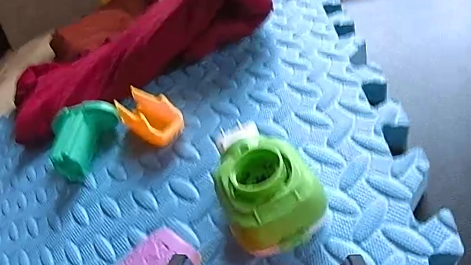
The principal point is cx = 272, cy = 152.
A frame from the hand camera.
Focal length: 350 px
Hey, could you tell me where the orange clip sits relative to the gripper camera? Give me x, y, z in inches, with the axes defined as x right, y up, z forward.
[-3.3, 1.4, 10.3]
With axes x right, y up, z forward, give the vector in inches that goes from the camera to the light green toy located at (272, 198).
[0.1, -0.6, 6.5]
